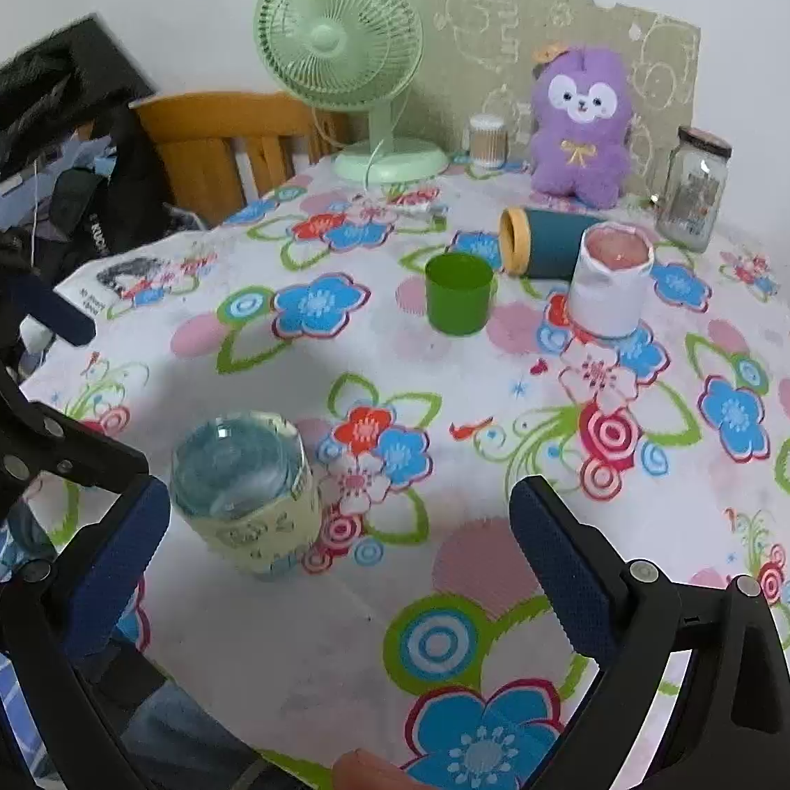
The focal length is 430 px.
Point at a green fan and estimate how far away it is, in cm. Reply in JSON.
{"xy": [339, 30], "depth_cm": 38.0}
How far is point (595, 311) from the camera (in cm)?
29.0
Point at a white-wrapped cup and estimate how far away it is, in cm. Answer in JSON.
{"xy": [610, 285], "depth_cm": 26.7}
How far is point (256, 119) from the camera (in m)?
0.738
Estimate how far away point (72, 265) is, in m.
0.811
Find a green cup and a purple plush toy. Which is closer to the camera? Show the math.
Green cup: at (459, 279), depth ≈ 32.8 cm
Purple plush toy: at (579, 99), depth ≈ 39.9 cm
Compare the depths: 32.8 < 39.9
Answer: green cup
